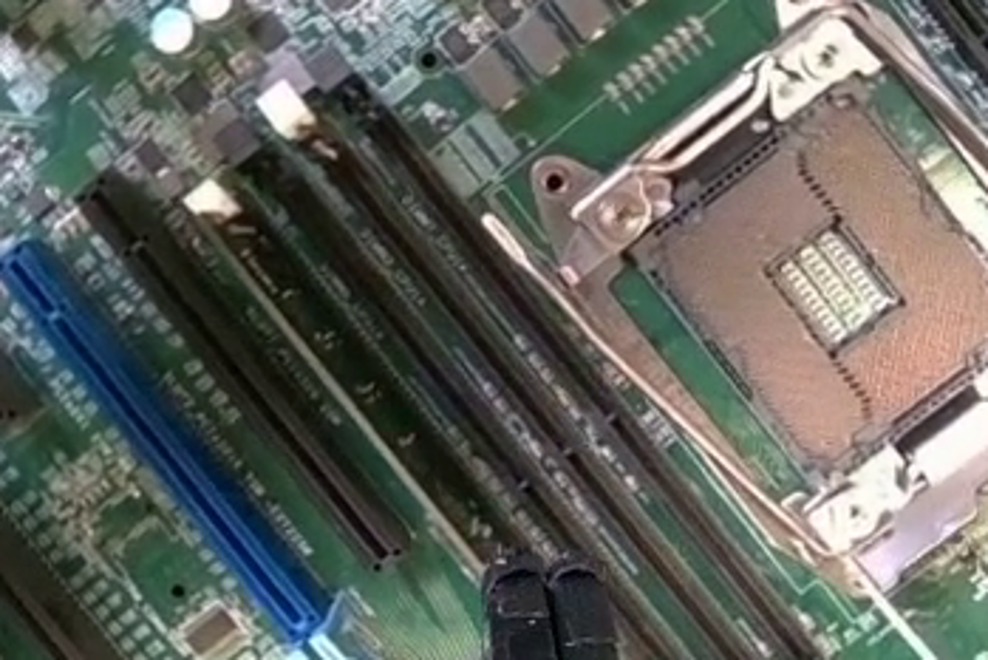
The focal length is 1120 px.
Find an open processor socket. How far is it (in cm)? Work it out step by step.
Position in the image: (830, 276)
Edge pixels: (696, 106), (987, 479)
Size in the image = √((987 − 696)² + (479 − 106)²) = 473 px
Physical size ≈ 8.4 cm
Depth = focal length × physical size / size in the image = 1120 × 8.4 / 473 = 19.9 cm
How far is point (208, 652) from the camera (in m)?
0.219
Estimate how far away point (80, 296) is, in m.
0.212
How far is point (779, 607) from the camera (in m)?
0.207
